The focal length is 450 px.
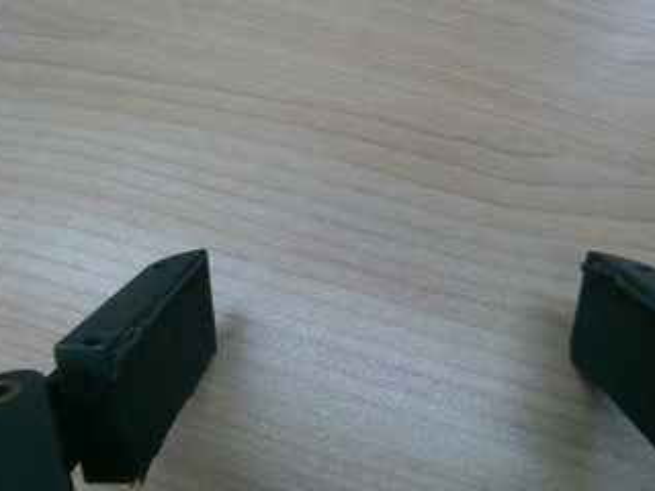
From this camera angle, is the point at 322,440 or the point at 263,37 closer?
the point at 322,440

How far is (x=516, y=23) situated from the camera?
149 millimetres

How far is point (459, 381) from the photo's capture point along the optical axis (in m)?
0.095

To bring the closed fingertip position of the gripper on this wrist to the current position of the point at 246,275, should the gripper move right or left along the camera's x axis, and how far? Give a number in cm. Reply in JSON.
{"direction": "left", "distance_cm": 3.5}

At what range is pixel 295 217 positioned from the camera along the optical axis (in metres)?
0.117

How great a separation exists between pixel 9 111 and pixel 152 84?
0.141 feet

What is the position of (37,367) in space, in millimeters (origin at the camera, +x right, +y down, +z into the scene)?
(-64, 27, 102)

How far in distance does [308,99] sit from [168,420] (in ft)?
0.328

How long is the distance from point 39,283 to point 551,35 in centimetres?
17.0

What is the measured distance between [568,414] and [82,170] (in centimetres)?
13.7

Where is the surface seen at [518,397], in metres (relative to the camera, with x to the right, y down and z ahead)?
(0.041, 0.033, 0.092)

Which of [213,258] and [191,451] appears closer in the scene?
[191,451]

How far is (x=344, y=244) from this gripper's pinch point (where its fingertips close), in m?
0.013

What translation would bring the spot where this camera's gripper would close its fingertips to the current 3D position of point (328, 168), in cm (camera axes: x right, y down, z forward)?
(-1.5, -2.8, 1.2)

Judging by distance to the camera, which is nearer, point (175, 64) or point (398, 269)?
point (398, 269)

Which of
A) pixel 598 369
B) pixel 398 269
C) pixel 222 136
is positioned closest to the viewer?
pixel 598 369

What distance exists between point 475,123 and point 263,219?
0.068m

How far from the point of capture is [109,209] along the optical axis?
0.398 feet

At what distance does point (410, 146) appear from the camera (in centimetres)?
12.6

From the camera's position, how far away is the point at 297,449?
91 millimetres

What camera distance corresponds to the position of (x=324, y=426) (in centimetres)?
9.3

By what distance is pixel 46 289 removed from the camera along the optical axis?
111 mm

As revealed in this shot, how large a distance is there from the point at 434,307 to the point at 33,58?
0.152 m

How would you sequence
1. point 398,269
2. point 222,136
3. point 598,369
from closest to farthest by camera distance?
point 598,369
point 398,269
point 222,136

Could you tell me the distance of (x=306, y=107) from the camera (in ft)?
0.443

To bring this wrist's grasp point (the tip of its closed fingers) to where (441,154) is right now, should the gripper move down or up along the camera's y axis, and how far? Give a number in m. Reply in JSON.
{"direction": "up", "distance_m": 0.032}

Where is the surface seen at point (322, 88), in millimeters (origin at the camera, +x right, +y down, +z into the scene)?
(-1, -49, 138)
